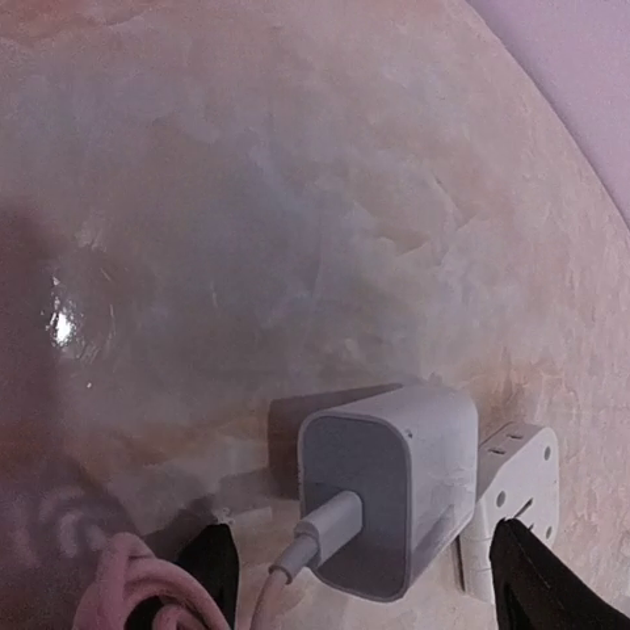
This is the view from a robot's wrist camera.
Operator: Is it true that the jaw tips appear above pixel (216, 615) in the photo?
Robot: yes
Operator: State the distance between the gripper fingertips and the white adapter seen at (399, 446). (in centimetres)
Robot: 3 cm
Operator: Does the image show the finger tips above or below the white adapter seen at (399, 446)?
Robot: below
